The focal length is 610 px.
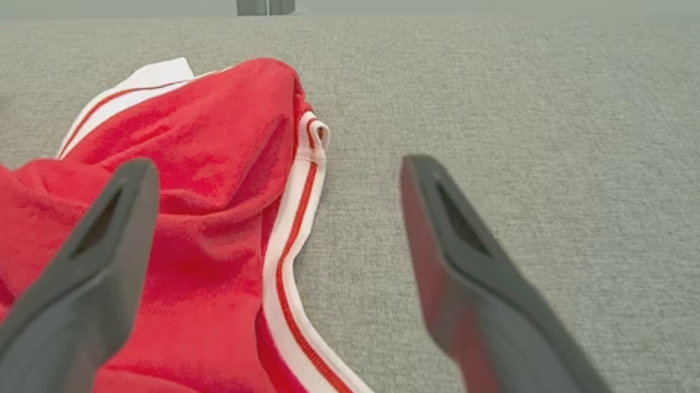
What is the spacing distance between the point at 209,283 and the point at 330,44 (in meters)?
0.233

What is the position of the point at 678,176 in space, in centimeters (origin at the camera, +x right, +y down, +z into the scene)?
(14.7, -1.0, 30.2)

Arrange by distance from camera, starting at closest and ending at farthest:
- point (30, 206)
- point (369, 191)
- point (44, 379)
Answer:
1. point (44, 379)
2. point (30, 206)
3. point (369, 191)

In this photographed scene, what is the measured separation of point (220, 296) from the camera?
207mm

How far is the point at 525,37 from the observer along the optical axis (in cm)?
41.7

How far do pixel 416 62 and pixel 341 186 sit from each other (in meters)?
0.132

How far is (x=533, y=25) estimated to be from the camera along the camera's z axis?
0.438m

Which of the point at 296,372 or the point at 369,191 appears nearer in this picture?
the point at 296,372

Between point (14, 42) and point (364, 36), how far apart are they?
0.243 metres

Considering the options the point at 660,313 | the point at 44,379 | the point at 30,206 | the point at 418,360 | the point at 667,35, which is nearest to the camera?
the point at 44,379

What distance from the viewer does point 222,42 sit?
1.291 ft

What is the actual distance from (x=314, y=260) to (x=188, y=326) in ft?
0.215

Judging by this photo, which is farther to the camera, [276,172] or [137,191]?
[276,172]

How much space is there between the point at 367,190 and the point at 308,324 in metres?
0.081

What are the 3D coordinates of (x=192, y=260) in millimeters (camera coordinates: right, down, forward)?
(-53, 22, 203)

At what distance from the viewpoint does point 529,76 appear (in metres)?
0.368

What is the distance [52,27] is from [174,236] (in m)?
0.307

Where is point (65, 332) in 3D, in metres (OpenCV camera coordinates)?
(-0.034, 0.016, 0.070)

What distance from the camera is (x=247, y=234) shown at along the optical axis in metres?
0.221

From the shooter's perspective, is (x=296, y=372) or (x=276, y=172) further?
(x=276, y=172)

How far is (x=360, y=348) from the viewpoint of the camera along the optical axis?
217 millimetres

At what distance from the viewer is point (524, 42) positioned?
0.410 metres

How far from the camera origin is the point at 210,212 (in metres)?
0.208
